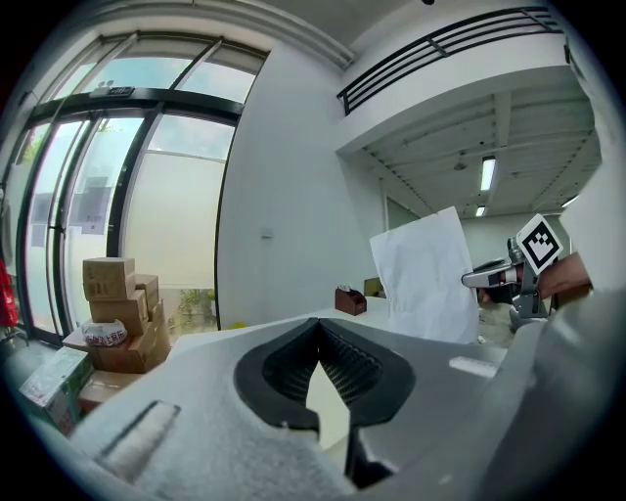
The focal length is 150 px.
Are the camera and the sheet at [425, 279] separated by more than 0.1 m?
Yes
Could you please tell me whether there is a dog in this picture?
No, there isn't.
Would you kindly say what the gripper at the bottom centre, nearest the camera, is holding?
Nothing, its jaws are empty.
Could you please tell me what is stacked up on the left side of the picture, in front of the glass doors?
It is a pile of cardboard boxes.
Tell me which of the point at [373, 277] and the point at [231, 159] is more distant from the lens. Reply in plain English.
Of the point at [373, 277] and the point at [231, 159], the more distant from the viewpoint is the point at [373, 277].
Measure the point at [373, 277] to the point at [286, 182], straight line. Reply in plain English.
The 3D distance between the point at [373, 277] and the point at [286, 182] comes to 1.72 m.
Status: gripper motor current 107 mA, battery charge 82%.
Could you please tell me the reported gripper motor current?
The reported gripper motor current is 107 mA.
